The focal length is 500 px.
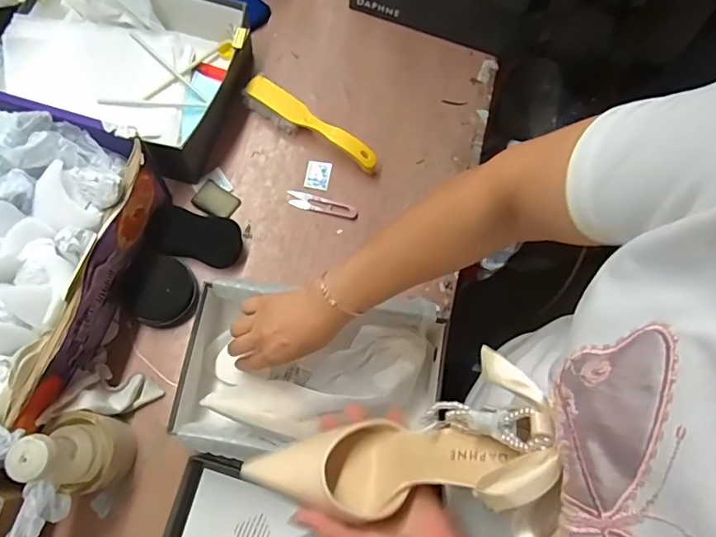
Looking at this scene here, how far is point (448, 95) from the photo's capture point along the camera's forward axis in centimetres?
80.1

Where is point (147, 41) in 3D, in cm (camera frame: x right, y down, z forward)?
(-31.7, -34.2, 72.3)

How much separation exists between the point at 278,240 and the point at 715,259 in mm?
534

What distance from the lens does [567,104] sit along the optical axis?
1.14m

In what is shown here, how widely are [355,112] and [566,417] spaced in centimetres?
57.9

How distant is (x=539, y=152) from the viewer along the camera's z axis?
385 mm

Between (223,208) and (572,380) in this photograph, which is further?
(223,208)

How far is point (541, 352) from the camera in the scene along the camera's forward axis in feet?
1.48

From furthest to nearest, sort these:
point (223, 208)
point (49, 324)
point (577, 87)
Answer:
1. point (577, 87)
2. point (223, 208)
3. point (49, 324)

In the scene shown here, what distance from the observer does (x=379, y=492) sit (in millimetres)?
396

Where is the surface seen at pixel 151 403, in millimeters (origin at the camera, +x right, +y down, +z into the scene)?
(-264, 173, 613)

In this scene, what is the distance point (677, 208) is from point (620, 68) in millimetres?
957

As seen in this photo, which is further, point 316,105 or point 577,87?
point 577,87

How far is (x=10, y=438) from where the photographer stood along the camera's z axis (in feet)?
1.44

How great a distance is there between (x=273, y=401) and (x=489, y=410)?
257 millimetres

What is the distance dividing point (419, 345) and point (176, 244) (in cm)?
35.5

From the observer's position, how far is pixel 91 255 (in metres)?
0.53

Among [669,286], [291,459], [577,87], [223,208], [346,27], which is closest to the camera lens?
[669,286]

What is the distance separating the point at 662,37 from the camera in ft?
3.24

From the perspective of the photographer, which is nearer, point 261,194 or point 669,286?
point 669,286

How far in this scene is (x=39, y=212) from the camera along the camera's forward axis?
537 mm

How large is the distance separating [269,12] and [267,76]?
14.7 centimetres

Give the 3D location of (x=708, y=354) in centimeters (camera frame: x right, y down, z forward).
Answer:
(15.3, 3.8, 23.3)
